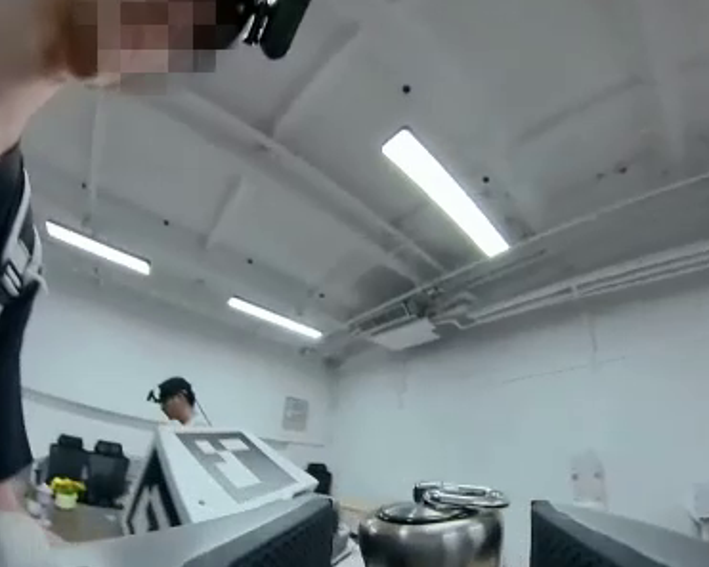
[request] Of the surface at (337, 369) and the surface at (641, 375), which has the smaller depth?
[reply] surface at (641, 375)
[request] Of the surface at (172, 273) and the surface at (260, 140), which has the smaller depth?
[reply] surface at (260, 140)
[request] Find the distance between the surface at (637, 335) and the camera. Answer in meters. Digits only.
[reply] 1.77
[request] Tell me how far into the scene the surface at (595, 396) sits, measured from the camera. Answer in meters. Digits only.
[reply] 1.82
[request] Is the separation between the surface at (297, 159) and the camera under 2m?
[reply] Nope.
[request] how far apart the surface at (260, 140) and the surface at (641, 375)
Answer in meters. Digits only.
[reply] 3.65
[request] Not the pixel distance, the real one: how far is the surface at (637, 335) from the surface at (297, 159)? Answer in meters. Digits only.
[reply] 3.28
